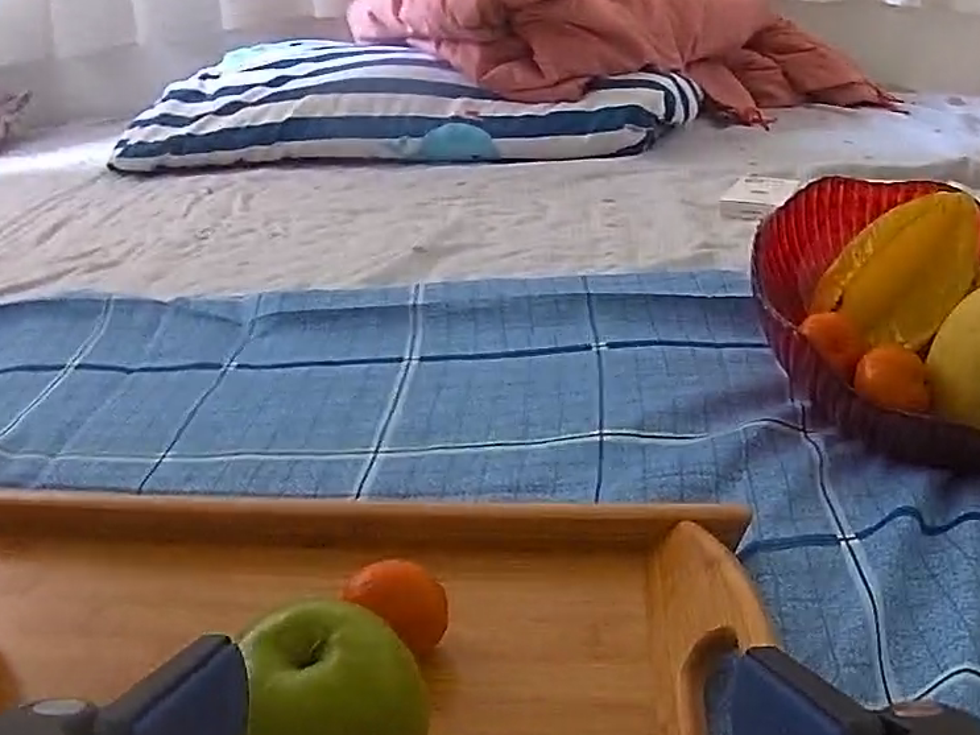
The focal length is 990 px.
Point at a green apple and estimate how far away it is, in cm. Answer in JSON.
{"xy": [339, 703], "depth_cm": 24.9}
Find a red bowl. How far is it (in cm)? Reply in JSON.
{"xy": [801, 239], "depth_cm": 53.4}
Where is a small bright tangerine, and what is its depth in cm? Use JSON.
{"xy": [405, 585], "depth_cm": 32.4}
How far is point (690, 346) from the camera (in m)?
0.571
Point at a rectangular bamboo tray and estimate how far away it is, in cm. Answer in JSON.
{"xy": [587, 614], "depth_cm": 35.3}
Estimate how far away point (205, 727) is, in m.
0.118
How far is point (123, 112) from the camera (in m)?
1.640
